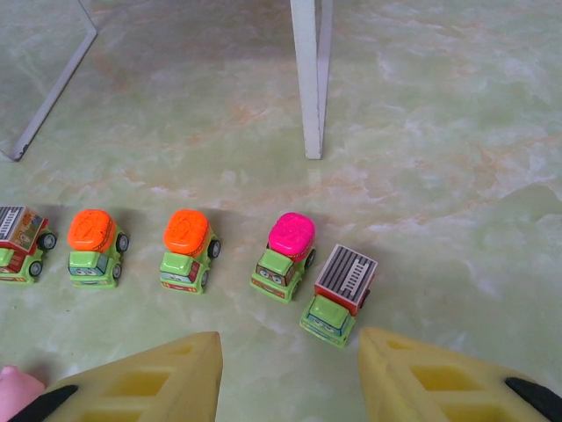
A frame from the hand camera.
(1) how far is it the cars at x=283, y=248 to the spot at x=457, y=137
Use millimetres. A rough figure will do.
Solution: 176 millimetres
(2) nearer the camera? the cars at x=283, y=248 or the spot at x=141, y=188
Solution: the cars at x=283, y=248
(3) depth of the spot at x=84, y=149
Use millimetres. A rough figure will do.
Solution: 316 millimetres
